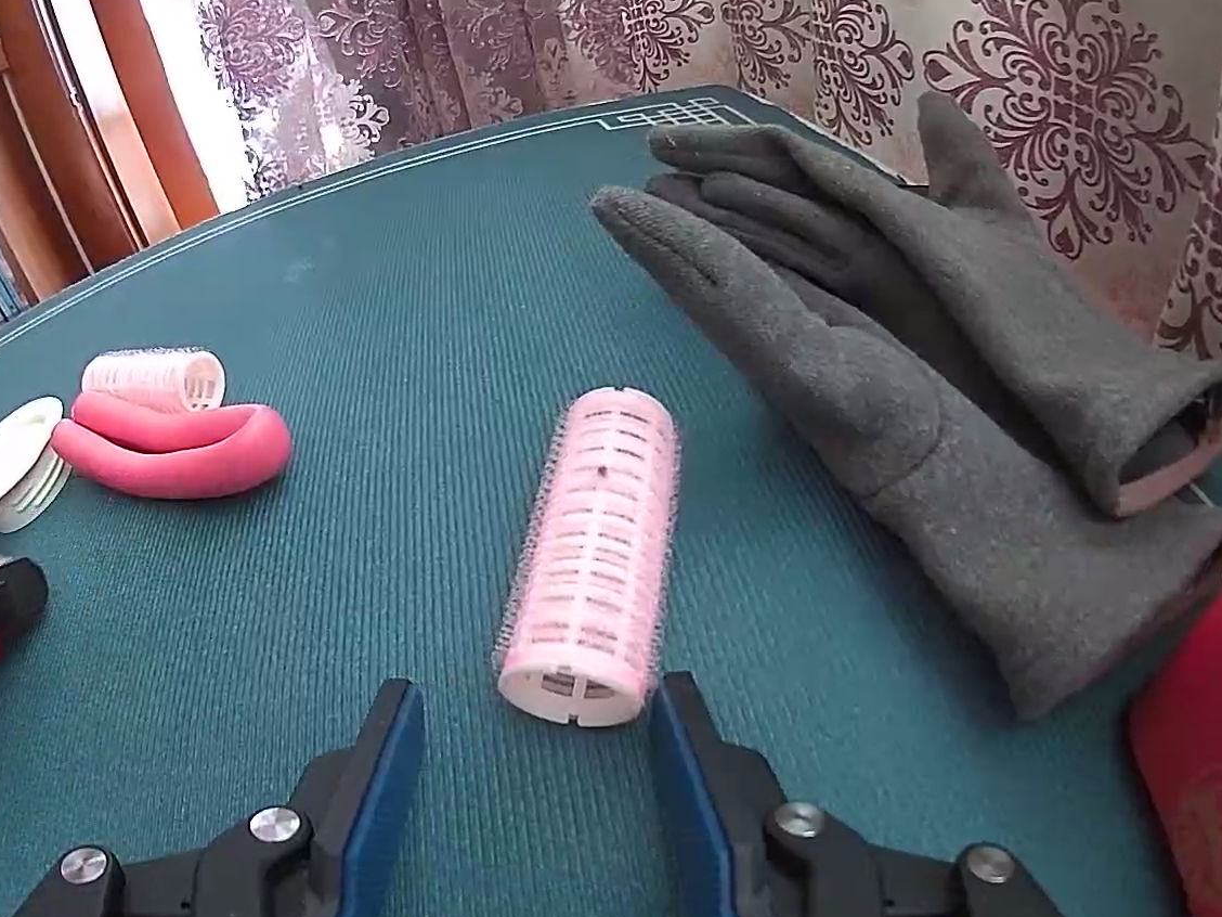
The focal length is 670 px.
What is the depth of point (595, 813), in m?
0.113
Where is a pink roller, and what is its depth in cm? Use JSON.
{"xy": [597, 556], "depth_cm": 12.1}
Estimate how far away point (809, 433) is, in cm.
14.4
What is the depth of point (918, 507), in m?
0.116
